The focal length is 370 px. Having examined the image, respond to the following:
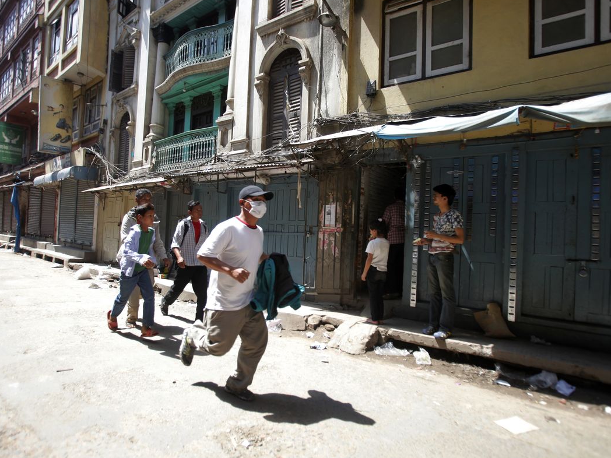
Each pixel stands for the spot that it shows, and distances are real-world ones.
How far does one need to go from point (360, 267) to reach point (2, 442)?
5757 mm

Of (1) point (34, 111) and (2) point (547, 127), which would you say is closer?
(2) point (547, 127)

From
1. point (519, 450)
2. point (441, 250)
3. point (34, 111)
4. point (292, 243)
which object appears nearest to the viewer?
point (519, 450)

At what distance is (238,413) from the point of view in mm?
2929

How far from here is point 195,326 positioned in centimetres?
337

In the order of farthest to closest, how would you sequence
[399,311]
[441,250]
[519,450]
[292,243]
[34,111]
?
[34,111] > [292,243] > [399,311] > [441,250] > [519,450]

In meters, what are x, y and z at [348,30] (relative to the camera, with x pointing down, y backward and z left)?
(-3.86, -7.24, -0.83)

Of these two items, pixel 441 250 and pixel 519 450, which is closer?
pixel 519 450

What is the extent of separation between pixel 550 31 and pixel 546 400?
497cm

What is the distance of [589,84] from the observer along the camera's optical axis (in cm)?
486

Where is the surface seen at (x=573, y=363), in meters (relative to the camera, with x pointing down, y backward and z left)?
(1.42, -3.89, -2.81)

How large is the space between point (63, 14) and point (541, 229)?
20.6m

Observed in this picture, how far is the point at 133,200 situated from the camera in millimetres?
12545

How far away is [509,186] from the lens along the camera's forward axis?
5.16m

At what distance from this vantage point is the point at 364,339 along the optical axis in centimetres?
497

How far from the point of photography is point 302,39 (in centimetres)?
821

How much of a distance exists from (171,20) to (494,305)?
12352 millimetres

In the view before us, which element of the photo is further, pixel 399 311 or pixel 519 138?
pixel 399 311

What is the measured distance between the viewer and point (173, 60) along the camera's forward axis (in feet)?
38.2

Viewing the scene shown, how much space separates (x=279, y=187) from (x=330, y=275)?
2340 millimetres

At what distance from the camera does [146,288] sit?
4967mm

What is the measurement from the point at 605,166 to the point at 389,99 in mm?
3422

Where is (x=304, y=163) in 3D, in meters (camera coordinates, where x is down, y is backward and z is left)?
(-1.21, -6.87, 0.03)
